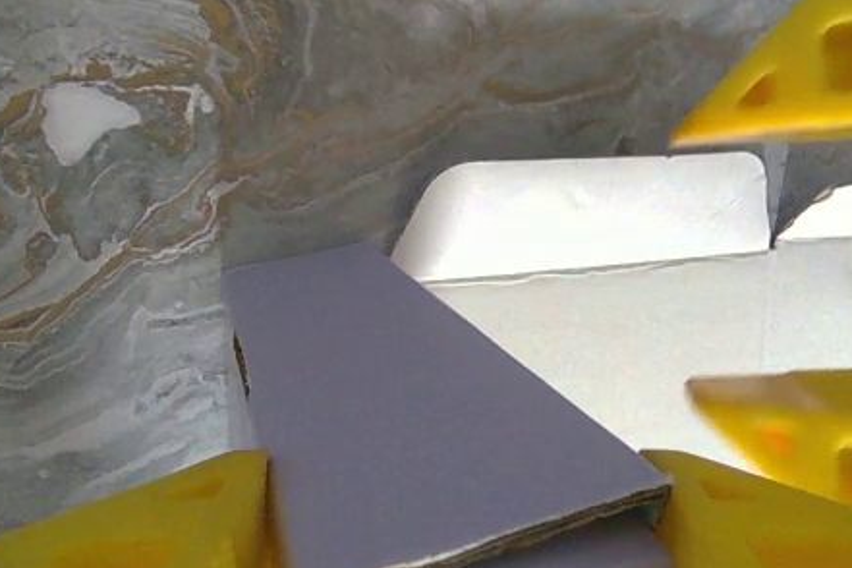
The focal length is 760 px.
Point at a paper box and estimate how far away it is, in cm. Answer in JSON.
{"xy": [464, 520], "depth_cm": 7.5}
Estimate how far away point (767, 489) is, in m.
0.08
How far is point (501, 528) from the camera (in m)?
0.07
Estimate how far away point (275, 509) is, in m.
0.08
